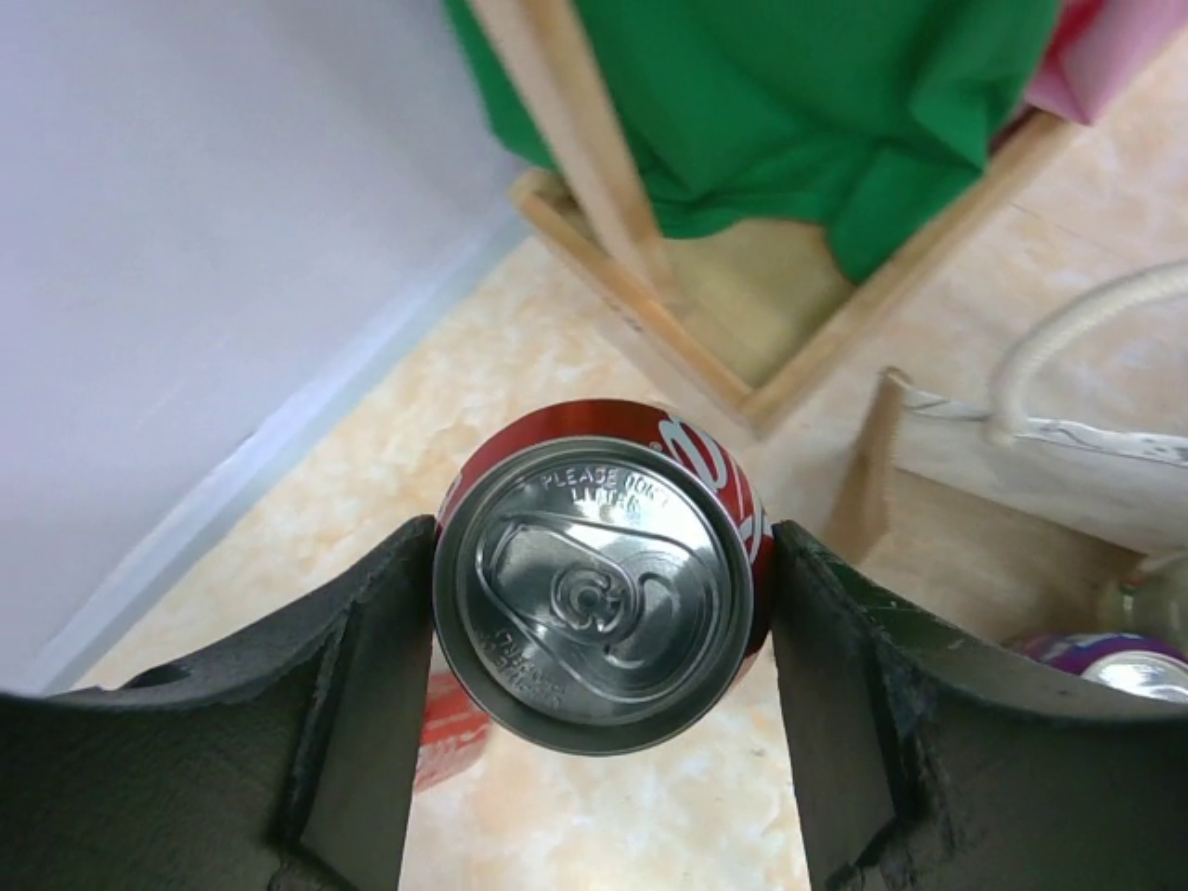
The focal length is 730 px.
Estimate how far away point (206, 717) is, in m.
0.059
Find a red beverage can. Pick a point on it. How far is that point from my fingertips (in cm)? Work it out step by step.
Where the fingertips would meet: at (607, 540), depth ≈ 14.9 cm
Red beverage can: at (607, 548), depth ≈ 12.1 cm
Forward = object depth − fingertip depth = 12.1 − 14.9 = -2.8 cm
Right of the fingertips ≈ 0.0 cm
Down from the fingertips ≈ -0.2 cm
Total distance = √(forward² + right² + down²) = √((-2.8)² + 0.0² + (-0.2)²) = 2.8 cm
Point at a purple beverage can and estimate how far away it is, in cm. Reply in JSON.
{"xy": [1133, 663], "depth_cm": 28.8}
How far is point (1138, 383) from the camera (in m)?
0.413
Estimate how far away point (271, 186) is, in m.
0.423
